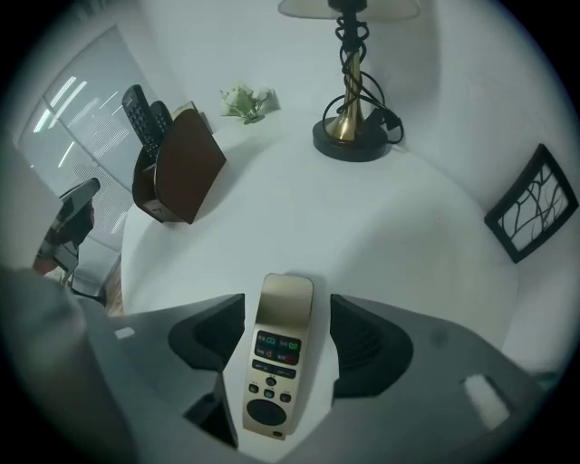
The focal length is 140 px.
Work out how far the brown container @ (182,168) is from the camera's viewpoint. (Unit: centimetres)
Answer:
about 16 cm
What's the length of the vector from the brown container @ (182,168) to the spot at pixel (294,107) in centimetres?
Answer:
about 35 cm
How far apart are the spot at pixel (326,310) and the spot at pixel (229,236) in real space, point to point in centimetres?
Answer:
about 14 cm
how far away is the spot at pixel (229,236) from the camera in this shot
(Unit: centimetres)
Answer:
about 17 cm
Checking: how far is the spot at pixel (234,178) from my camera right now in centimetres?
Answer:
about 22 cm
